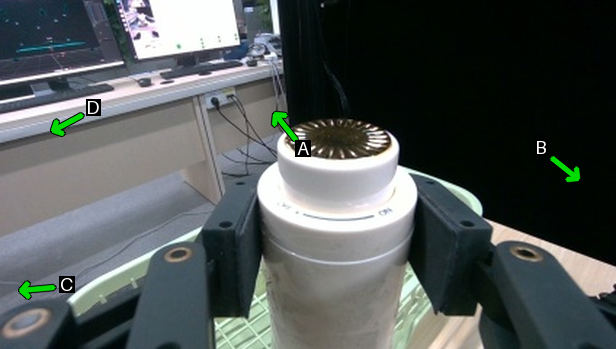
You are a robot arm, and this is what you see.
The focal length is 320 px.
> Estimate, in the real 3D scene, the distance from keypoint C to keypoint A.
146cm
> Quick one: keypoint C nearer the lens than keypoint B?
nope
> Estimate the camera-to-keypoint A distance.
184cm
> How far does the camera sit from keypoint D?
120cm
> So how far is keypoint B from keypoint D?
179cm
